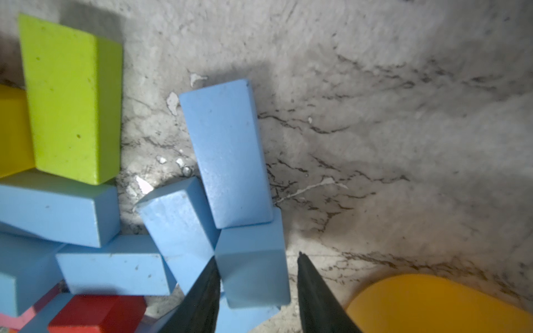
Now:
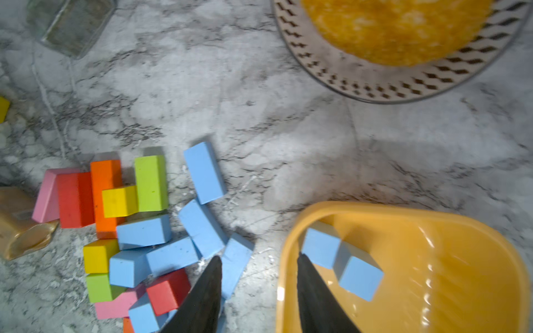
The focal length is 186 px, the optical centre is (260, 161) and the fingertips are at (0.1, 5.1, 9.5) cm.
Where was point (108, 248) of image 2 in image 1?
out of view
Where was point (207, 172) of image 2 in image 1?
[241, 140]
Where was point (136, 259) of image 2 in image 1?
[31, 258]
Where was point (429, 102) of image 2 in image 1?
out of view
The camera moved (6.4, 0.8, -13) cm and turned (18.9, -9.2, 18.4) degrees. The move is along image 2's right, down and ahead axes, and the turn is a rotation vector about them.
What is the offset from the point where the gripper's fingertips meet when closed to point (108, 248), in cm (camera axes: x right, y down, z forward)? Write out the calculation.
Same point in image 1: out of view, so can't triangulate
Estimated depth ≈ 21.7 cm
Right of the camera ≈ -17.6 cm
Down from the camera ≈ 9.5 cm
From the fingertips = (right, down, depth) - fingertips = (-17.6, 9.5, 21.7) - (0.1, 5.1, 9.5) = (-17.7, 4.4, 12.2) cm
Between the fingers? no
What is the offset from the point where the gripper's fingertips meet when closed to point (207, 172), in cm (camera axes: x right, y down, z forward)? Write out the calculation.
Same point in image 1: (241, 140)
Lens distortion: small
Without the rotation = (241, 140) rotated by (-18.9, 9.2, -18.4) degrees = (275, 204)
Shift in x = 275 - 207 = 68 px
Pixels from centre = 275 - 260 = 15 px
Depth = (focal length × move right - pixels from centre × move ahead) / shift = (186 × 6.4 - 15 × (-13)) / 68 = (1190.4 - (-195)) / 68 = 1385.4 / 68 = 20.4 cm
Right of the camera = (x - centre x) × depth / focal length = (207 - 260) × 20.4 / 186 = -5.8 cm
Down from the camera = (y - centre y) × depth / focal length = (172 - 161) × 20.4 / 186 = 1.2 cm
From the fingertips = (right, down, depth) - fingertips = (-5.8, 1.2, 20.4) - (0.1, 5.1, 9.5) = (-5.9, -3.9, 10.9) cm
Between the fingers? no
